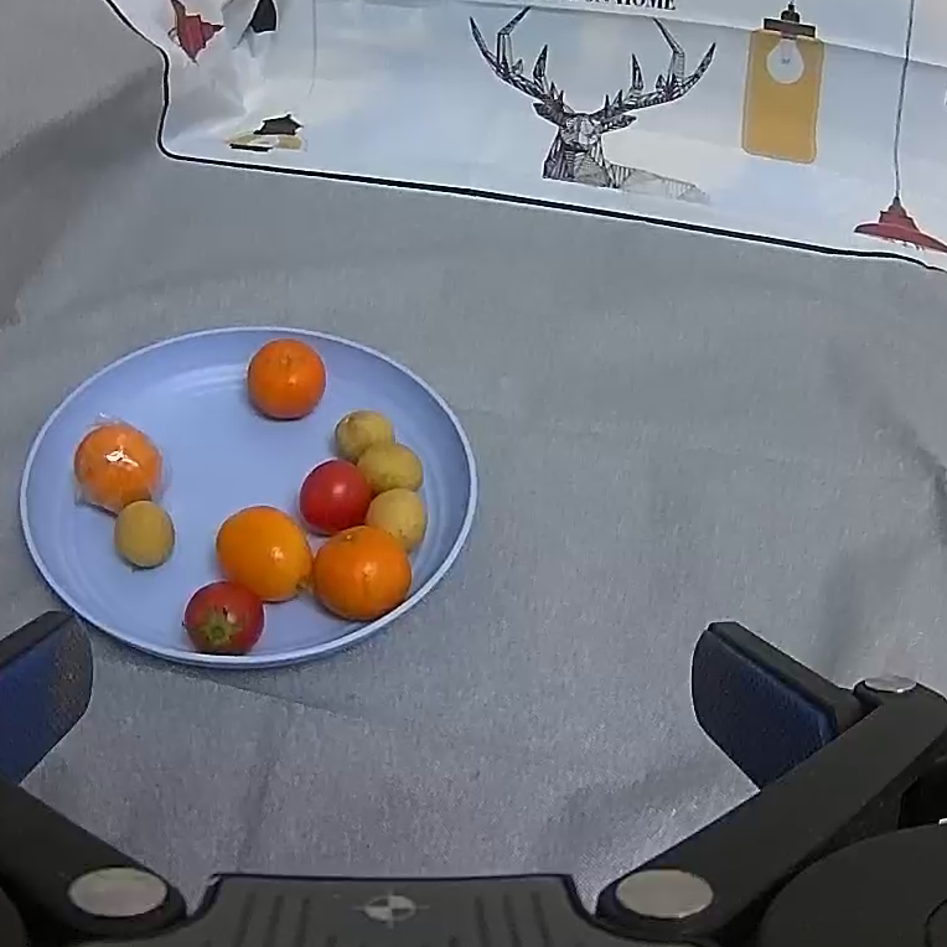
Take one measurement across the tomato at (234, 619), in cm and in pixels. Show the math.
True size ~ 3.1 cm
Endpoints: (182, 619), (264, 619)
Size in the image = 264 - 182 = 82 px
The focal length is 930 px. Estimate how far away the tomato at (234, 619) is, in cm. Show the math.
Distance = focal length * true size / size in the image = 930 * 3.1 / 82 = 35.2 cm
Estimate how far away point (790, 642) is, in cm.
35.5
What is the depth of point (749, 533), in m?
0.403
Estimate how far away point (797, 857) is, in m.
0.060
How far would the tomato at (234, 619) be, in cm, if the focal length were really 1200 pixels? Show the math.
Distance = focal length * true size / size in the image = 1200 * 3.1 / 82 = 45.4 cm
